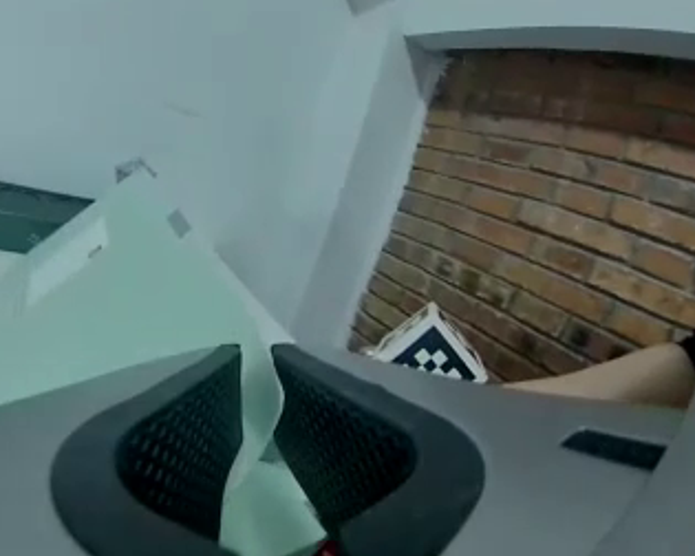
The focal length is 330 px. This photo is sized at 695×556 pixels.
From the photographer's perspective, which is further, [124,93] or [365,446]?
[124,93]

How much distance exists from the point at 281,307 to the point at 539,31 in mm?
840

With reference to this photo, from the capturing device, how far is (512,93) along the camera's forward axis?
0.677 meters

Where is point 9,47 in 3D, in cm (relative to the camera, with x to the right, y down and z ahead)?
(-55.4, -36.2, 27.5)

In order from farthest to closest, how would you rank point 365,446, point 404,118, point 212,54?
point 404,118 → point 212,54 → point 365,446

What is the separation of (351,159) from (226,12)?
436mm

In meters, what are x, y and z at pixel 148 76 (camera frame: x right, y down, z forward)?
(-0.368, -0.378, 0.474)

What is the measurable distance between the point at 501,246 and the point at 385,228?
0.300m

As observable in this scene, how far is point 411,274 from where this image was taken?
2.834 feet

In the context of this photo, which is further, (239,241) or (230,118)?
(239,241)

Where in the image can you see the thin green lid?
(118,307)

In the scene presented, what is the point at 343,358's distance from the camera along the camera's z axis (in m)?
0.106

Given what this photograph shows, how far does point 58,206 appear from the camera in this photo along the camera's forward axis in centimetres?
42.5

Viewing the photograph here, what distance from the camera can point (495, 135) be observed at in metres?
0.714

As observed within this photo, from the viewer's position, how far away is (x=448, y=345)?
0.256 meters

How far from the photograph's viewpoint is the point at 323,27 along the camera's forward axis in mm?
682

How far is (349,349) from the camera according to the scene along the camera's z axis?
3.231 ft

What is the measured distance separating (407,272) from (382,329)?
16.3cm
